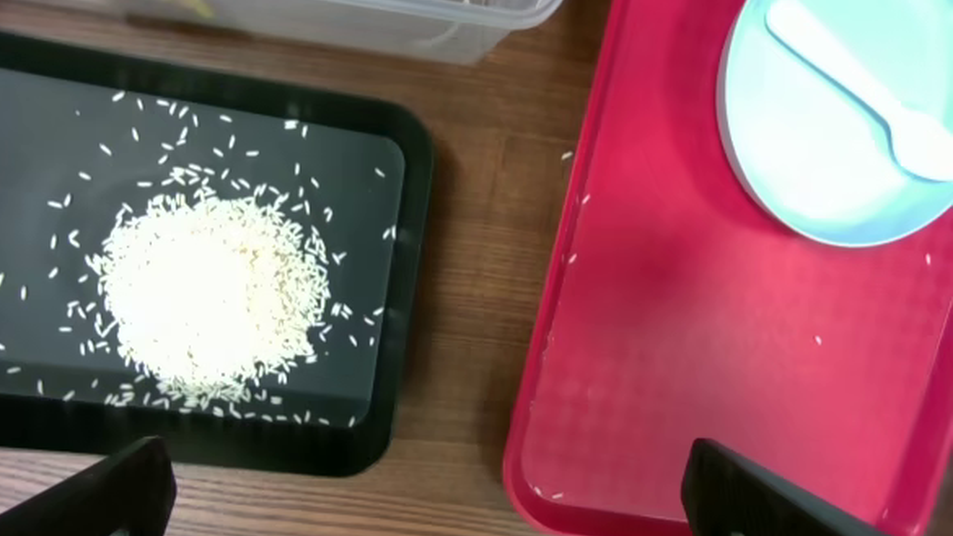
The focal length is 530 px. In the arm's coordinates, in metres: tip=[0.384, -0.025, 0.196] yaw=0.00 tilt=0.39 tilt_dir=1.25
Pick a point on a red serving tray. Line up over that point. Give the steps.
Red serving tray: pixel (694, 295)
Where the gripper would land: (383, 307)
Error right in the picture: about 0.190 m
Error up in the picture: about 0.006 m
Picture right, in the arm's axes = (cos(yaw), sin(yaw)) = (cos(0.00), sin(0.00)) = (1.000, 0.000)
Picture up, in the arm's axes = (-sin(yaw), cos(yaw)) = (0.000, 1.000)
Move = error right * picture right + error up * picture up = 0.190 * (1.000, 0.000) + 0.006 * (0.000, 1.000) = (0.190, 0.006) m
Goal = tip + move = (0.384, -0.025) + (0.190, 0.006) = (0.574, -0.019) m
Length of the move = sqrt(0.190^2 + 0.006^2) = 0.190 m
Lined up before moving (within 0.02 m)? 0.190 >= 0.02, so no
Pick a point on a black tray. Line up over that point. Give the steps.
Black tray: pixel (17, 113)
Where the gripper would land: (383, 307)
Error right in the picture: about -0.183 m
Error up in the picture: about 0.098 m
Picture right, in the arm's axes = (cos(yaw), sin(yaw)) = (cos(0.00), sin(0.00)) = (1.000, 0.000)
Picture up, in the arm's axes = (-sin(yaw), cos(yaw)) = (0.000, 1.000)
Move = error right * picture right + error up * picture up = -0.183 * (1.000, 0.000) + 0.098 * (0.000, 1.000) = (-0.183, 0.098) m
Goal = tip + move = (0.384, -0.025) + (-0.183, 0.098) = (0.201, 0.073) m
Length of the move = sqrt((-0.183)^2 + 0.098^2) = 0.208 m
Lined up before moving (within 0.02 m)? 0.208 >= 0.02, so no
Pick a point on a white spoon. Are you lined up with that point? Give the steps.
White spoon: pixel (922, 139)
Where the gripper would land: (383, 307)
Error right in the picture: about 0.328 m
Error up in the picture: about 0.103 m
Picture right, in the arm's axes = (cos(yaw), sin(yaw)) = (cos(0.00), sin(0.00)) = (1.000, 0.000)
Picture up, in the arm's axes = (-sin(yaw), cos(yaw)) = (0.000, 1.000)
Move = error right * picture right + error up * picture up = 0.328 * (1.000, 0.000) + 0.103 * (0.000, 1.000) = (0.328, 0.103) m
Goal = tip + move = (0.384, -0.025) + (0.328, 0.103) = (0.712, 0.078) m
Length of the move = sqrt(0.328^2 + 0.103^2) = 0.344 m
Lined up (within 0.02 m)? 0.344 >= 0.02, so no
